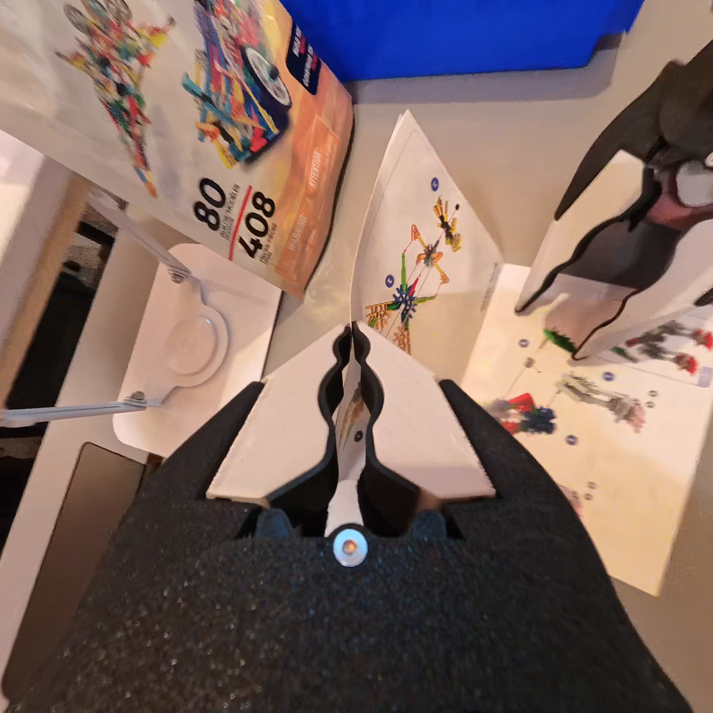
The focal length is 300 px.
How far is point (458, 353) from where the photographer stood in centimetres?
22.0

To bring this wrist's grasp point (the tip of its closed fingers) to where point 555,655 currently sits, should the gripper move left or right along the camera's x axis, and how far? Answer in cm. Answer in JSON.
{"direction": "right", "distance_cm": 2.7}

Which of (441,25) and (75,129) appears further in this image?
(441,25)

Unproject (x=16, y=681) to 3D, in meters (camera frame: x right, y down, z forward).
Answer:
(-0.339, 0.324, 0.298)

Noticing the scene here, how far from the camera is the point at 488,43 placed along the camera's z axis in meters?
0.252

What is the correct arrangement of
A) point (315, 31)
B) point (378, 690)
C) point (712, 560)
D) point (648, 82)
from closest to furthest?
1. point (378, 690)
2. point (712, 560)
3. point (648, 82)
4. point (315, 31)

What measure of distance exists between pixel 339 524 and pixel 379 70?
428 mm

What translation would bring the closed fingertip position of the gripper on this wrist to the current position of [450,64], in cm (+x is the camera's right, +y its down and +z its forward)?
(8.7, -25.6, 12.6)

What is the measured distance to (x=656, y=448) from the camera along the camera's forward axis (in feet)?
0.638

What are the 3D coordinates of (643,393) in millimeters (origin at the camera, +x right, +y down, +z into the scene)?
(194, 25, 202)

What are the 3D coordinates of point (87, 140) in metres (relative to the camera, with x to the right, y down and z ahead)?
(-0.127, -0.102, 0.142)

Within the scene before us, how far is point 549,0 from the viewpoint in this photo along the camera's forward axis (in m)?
0.215

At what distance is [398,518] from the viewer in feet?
0.242

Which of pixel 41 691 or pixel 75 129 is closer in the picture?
pixel 41 691

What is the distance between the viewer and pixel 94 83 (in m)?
0.143

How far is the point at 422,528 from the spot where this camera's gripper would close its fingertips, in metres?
0.107

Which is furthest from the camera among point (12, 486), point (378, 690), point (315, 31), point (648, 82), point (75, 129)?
point (12, 486)

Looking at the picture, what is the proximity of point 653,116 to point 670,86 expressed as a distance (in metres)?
0.011

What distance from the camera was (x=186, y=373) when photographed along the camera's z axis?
29.8 cm

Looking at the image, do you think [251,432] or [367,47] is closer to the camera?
[251,432]

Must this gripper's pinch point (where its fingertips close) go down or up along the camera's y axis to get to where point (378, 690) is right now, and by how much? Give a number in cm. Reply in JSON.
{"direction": "down", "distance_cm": 5.7}

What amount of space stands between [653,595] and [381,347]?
0.237 m

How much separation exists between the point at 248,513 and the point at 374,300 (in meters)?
0.117

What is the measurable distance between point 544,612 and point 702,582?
0.242 m

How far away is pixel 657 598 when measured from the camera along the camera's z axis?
0.181 meters

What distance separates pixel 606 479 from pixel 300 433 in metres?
0.226

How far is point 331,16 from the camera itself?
26.2cm
